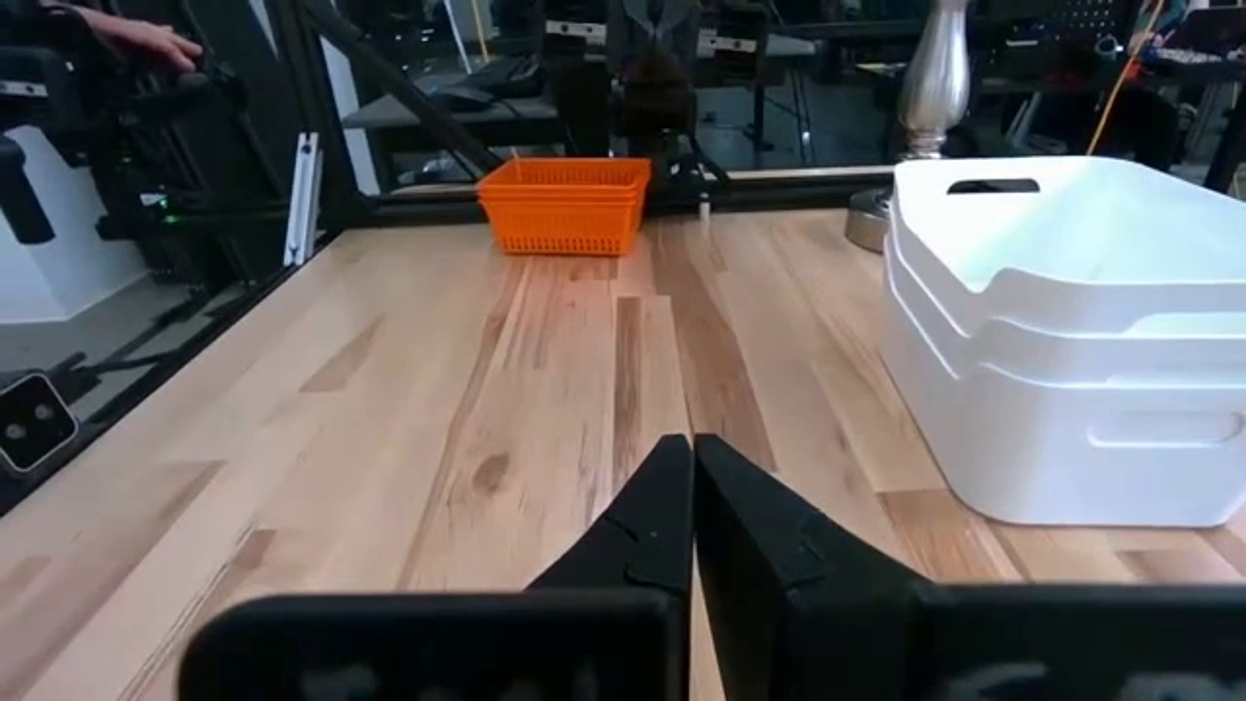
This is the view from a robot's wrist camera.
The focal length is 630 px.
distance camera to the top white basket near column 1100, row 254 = 37.5 centimeters
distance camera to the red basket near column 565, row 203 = 58.9 centimeters
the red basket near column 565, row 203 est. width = 15.0 centimeters
